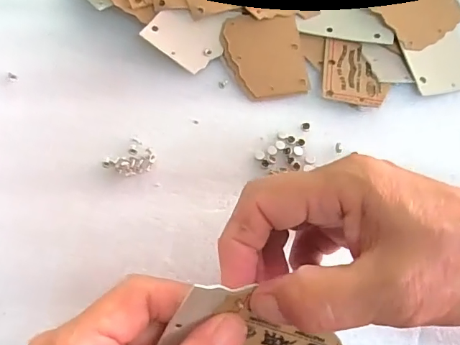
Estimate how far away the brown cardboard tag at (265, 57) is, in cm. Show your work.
Edge pixels: (224, 57), (304, 57)
Real size: about 6.0 cm
Size in pixels = 304 - 224 = 80 px
Focal length: about 440 px
Depth = focal length * real size / size in pixels = 440 * 6.0 / 80 = 33.0 cm
